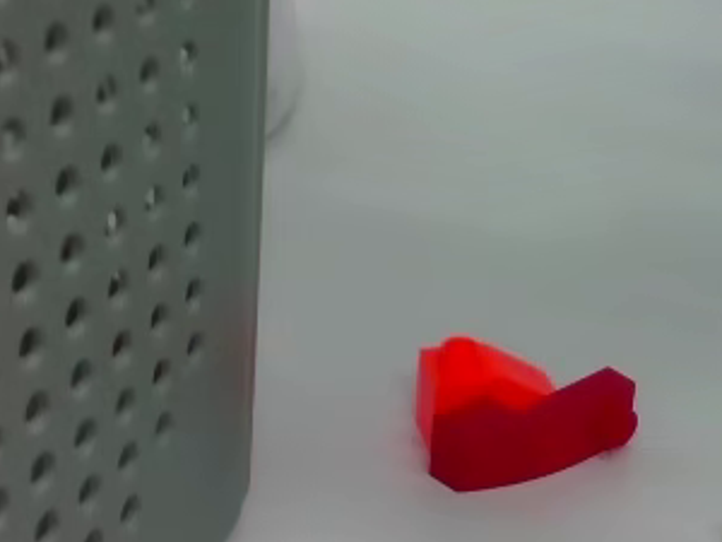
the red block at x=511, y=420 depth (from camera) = 31.6cm.
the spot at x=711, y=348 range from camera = 37.5cm.
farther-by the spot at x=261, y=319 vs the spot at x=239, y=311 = 12.1cm.
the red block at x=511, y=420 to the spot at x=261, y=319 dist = 9.1cm.
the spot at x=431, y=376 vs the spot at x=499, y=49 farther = The spot at x=499, y=49.
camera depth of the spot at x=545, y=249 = 42.4cm.
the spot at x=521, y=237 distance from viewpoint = 43.2cm.
